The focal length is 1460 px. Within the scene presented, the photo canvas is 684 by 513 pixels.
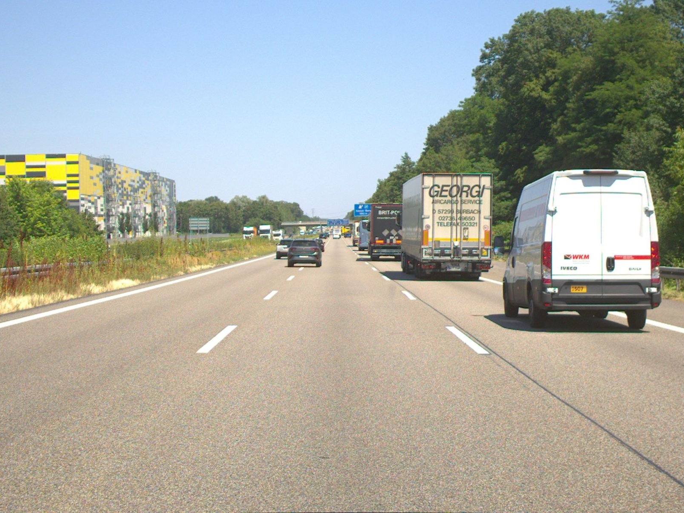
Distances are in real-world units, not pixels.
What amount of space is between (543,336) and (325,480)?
14.4 metres

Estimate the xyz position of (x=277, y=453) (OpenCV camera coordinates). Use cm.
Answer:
(-47, 141, 1058)

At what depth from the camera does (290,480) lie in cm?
942

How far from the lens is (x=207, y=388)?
15.2m

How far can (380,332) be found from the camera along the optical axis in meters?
24.2

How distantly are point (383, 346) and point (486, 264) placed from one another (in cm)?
3247

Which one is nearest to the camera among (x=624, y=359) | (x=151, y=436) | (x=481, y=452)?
(x=481, y=452)

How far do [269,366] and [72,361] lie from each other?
261 centimetres

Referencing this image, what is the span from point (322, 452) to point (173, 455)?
1076mm

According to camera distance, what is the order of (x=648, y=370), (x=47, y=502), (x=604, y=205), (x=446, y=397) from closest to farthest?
(x=47, y=502) → (x=446, y=397) → (x=648, y=370) → (x=604, y=205)

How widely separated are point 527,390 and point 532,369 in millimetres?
2334

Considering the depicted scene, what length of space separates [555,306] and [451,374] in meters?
7.25

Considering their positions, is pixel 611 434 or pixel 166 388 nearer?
pixel 611 434

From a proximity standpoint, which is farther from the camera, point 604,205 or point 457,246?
point 457,246

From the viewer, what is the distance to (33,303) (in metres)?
31.8

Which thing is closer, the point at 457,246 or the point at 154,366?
the point at 154,366

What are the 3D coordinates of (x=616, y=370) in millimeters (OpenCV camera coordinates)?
(3298, 1355, 17584)

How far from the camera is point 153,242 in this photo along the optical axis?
61110 mm

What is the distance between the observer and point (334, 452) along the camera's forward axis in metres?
10.6

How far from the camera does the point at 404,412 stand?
1314cm

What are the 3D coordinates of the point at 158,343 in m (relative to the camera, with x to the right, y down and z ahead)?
(-2.67, 1.27, 21.35)

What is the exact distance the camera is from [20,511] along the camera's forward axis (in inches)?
327

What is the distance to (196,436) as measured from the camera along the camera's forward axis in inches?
453
